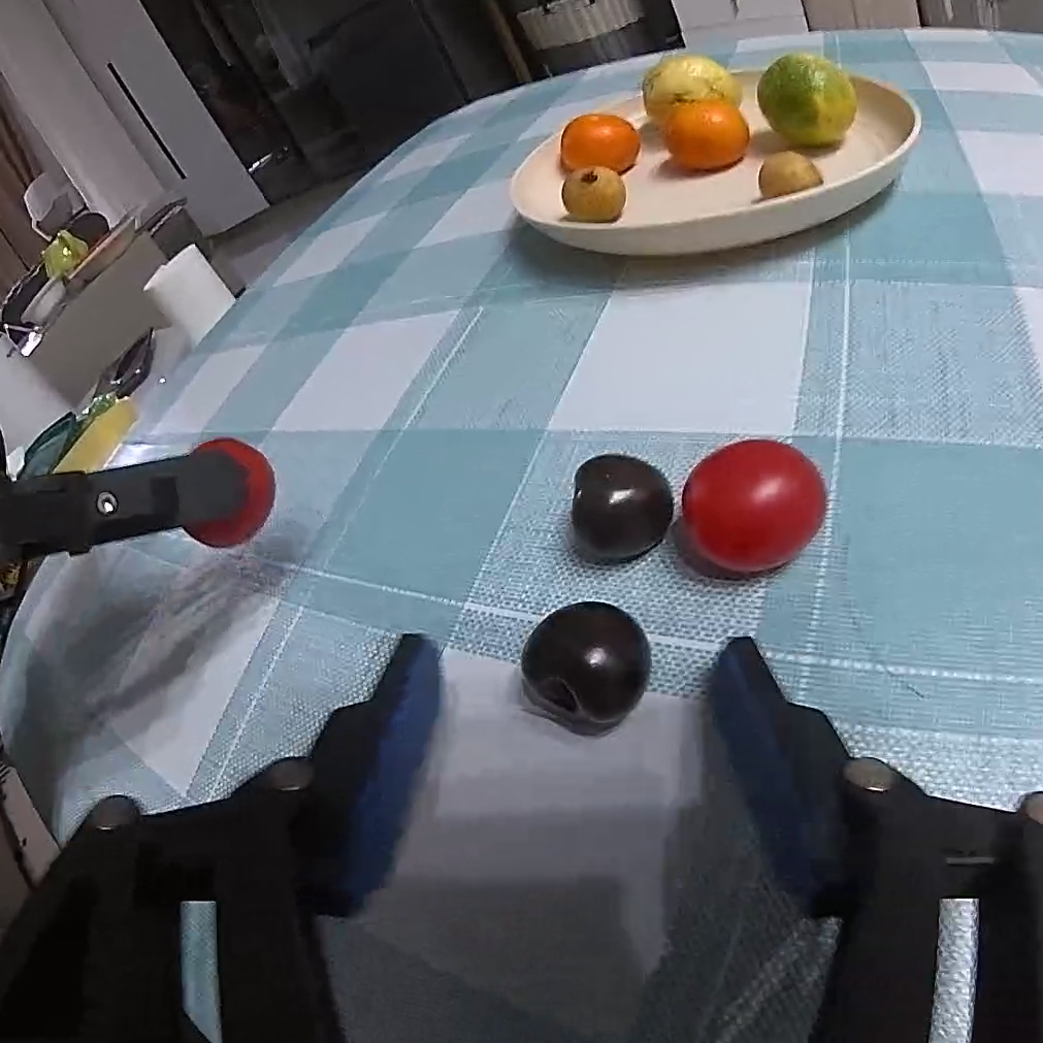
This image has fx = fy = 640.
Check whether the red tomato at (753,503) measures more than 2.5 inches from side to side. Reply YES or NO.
NO.

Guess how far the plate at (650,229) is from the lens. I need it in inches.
8.1 inches.

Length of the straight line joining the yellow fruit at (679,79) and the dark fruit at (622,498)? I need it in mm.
252 millimetres.

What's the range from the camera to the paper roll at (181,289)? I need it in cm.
53.6 centimetres.

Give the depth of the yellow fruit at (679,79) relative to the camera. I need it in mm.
270 millimetres.

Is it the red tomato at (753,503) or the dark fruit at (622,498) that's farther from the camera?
The dark fruit.

